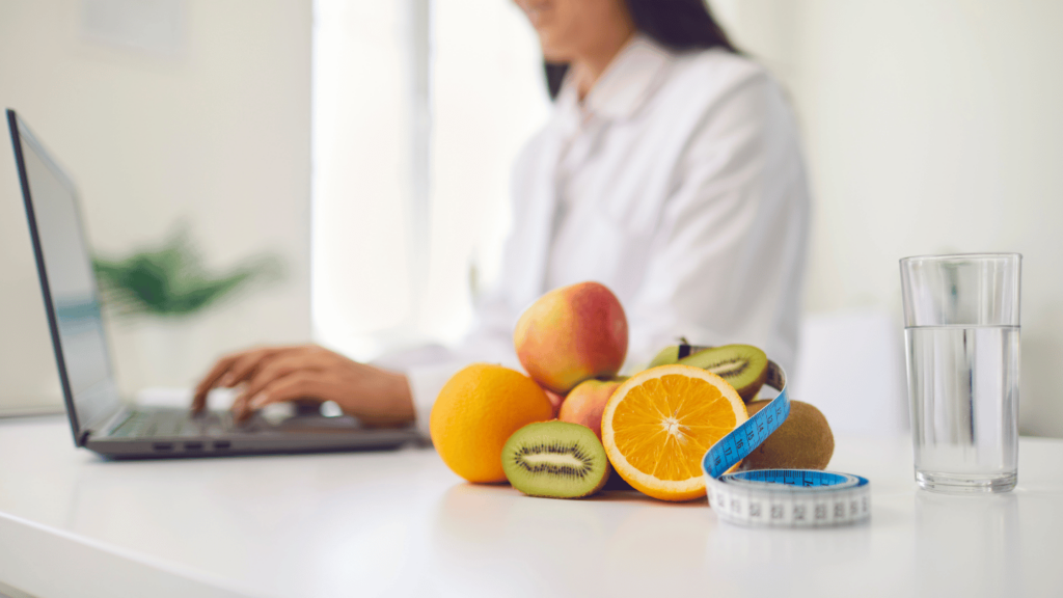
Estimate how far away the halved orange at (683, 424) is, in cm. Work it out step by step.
Opposite edges: (704, 369), (636, 489)
Real span ~ 9.2 cm
Span in pixels = sqrt((704 - 636)**2 + (489 - 369)**2) = 138 px
Focal length ~ 660 px
Depth = focal length * real span / span in pixels = 660 * 9.2 / 138 = 44.0 cm
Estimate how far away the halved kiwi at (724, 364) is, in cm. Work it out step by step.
Opposite edges: (680, 359), (751, 400)
Real span ~ 5.9 cm
Span in pixels = sqrt((751 - 680)**2 + (400 - 359)**2) = 82 px
Depth = focal length * real span / span in pixels = 660 * 5.9 / 82 = 47.5 cm
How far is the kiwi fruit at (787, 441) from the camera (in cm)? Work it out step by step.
Opposite edges: (743, 460), (830, 460)
Real span ~ 5.9 cm
Span in pixels = 830 - 743 = 87 px
Depth = focal length * real span / span in pixels = 660 * 5.9 / 87 = 44.8 cm
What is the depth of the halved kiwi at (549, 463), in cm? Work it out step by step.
Opposite edges: (501, 463), (610, 463)
Real span ~ 7.6 cm
Span in pixels = 610 - 501 = 109 px
Depth = focal length * real span / span in pixels = 660 * 7.6 / 109 = 46.0 cm
